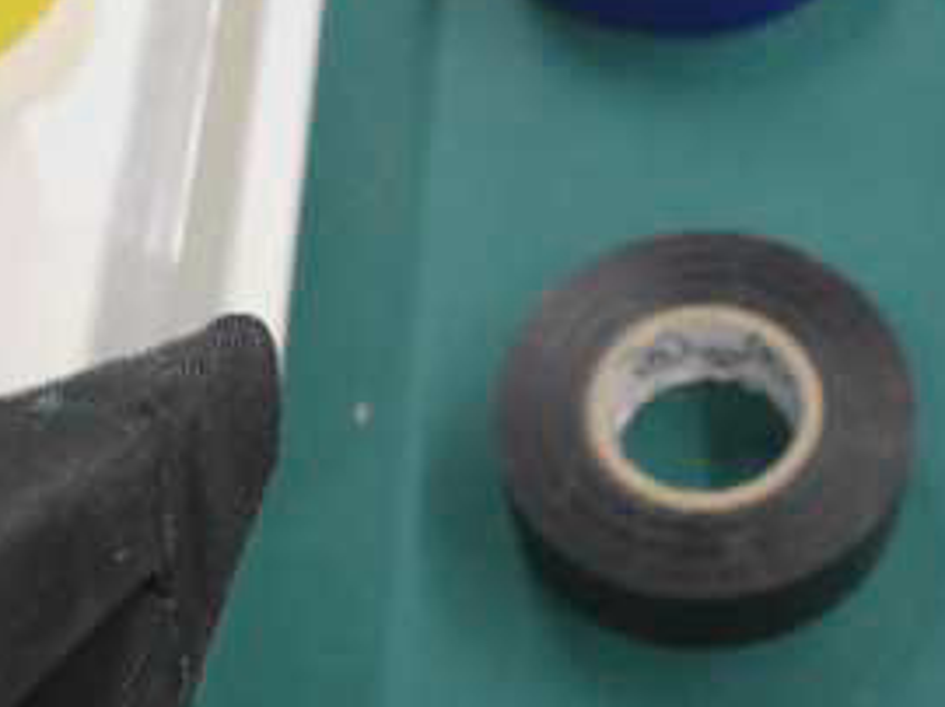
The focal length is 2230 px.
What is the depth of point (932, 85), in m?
0.407
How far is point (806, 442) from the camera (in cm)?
34.7
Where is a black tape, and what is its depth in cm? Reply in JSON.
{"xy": [712, 568], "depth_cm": 33.6}
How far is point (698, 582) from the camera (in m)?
0.335
